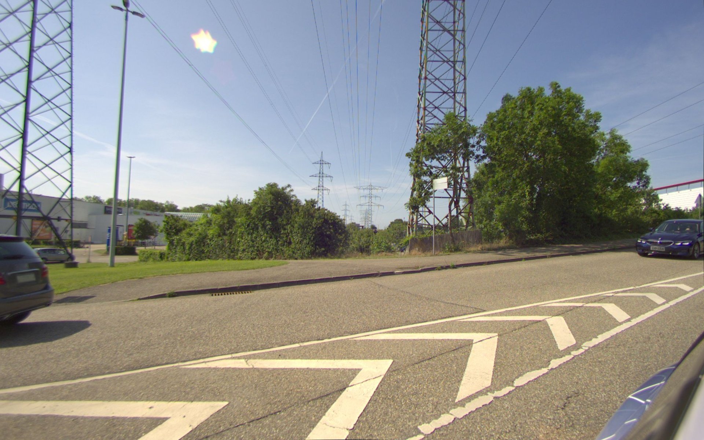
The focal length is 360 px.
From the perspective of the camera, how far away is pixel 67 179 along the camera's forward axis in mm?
30032

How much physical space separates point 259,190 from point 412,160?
1019 cm

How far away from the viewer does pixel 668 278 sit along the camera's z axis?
30.4 feet

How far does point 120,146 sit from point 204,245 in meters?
9.67

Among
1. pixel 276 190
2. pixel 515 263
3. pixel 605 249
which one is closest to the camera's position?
pixel 515 263

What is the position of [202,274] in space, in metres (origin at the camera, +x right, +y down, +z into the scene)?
(-4.56, 1.79, 11.49)

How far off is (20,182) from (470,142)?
30.0 meters

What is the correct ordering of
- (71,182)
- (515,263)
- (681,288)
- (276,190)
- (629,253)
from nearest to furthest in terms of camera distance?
(681,288) → (515,263) → (629,253) → (276,190) → (71,182)

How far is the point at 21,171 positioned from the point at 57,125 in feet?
20.1

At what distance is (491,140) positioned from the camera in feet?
68.3

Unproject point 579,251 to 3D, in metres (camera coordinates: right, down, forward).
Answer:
(9.96, 1.48, 15.65)

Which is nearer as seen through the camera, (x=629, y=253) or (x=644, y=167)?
(x=629, y=253)

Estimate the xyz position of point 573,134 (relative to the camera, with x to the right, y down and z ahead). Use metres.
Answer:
(10.95, -3.78, 17.63)

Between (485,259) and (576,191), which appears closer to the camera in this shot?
(485,259)

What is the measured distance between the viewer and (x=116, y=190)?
20.8 m

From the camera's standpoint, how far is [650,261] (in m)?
12.5

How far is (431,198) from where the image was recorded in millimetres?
17283

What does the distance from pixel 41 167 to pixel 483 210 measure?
35.7 meters

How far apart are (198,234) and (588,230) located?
26672 millimetres

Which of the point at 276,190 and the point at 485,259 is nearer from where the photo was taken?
the point at 485,259

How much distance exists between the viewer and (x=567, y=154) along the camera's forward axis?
60.5ft

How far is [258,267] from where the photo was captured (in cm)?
1324

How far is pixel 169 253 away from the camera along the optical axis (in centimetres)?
3315
